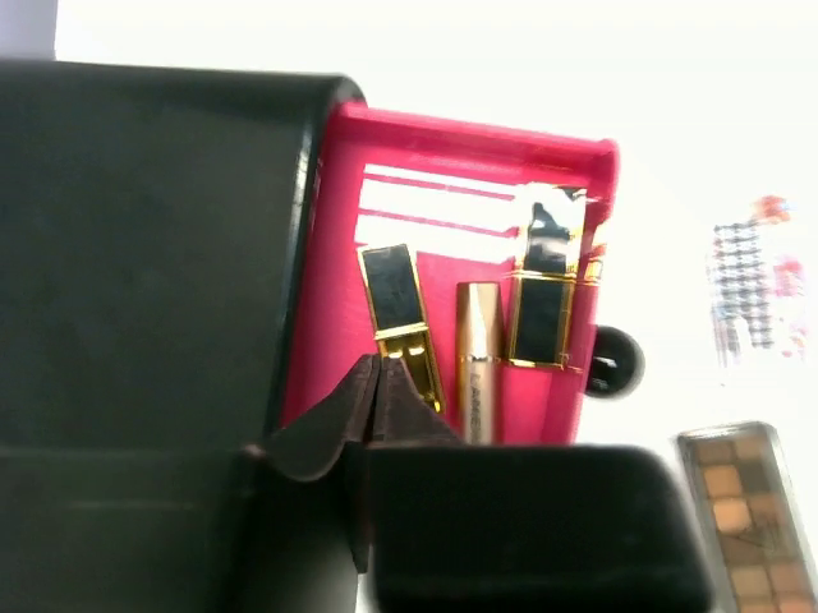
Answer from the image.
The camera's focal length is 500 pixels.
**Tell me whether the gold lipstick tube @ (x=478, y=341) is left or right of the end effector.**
right

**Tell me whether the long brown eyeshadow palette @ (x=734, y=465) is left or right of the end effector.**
right

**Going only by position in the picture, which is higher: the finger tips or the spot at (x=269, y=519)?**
the finger tips

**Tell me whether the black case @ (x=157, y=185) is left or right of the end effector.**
left

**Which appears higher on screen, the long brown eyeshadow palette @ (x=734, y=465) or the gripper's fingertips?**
the gripper's fingertips

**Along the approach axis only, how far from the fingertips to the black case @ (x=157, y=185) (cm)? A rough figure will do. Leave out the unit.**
8

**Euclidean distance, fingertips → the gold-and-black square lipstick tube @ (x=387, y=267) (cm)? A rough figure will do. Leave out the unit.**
7

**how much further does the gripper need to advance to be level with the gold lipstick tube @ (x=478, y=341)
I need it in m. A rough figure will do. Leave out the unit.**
0.04

